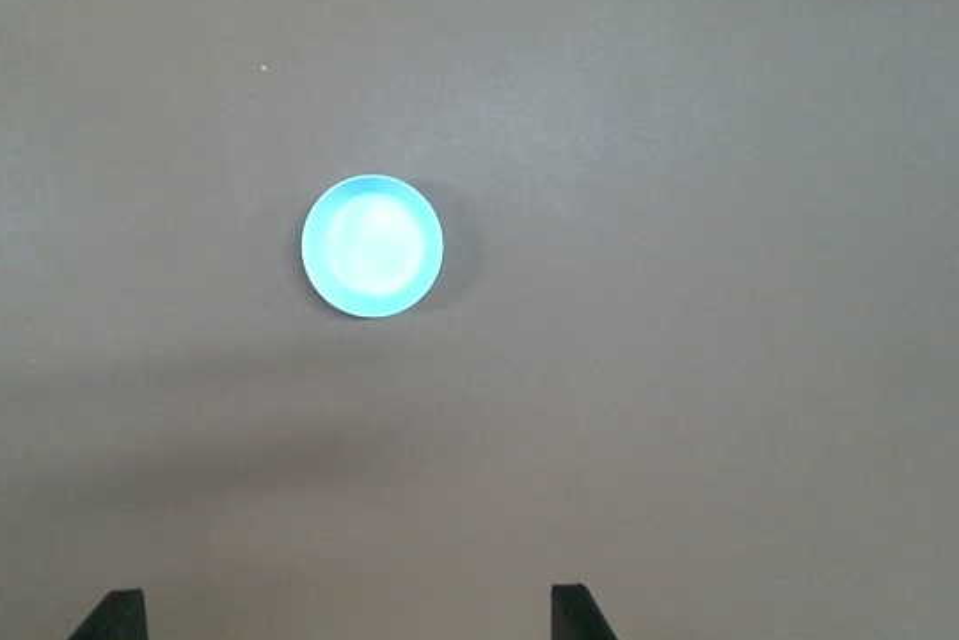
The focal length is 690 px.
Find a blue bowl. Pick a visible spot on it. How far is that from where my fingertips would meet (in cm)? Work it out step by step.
Where the fingertips would meet: at (349, 598), depth ~ 16.4 cm
Blue bowl: at (373, 230), depth ~ 60.6 cm
Forward = object depth - fingertip depth = 60.6 - 16.4 = 44.2 cm
Right of the fingertips ~ -0.8 cm
Down from the fingertips ~ -16.3 cm
Distance = sqrt(forward**2 + right**2 + down**2) = sqrt(44.2**2 + (-0.8)**2 + (-16.3)**2) = 47.1 cm
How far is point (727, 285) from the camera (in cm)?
61.9
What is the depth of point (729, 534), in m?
0.662
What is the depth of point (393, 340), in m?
0.634
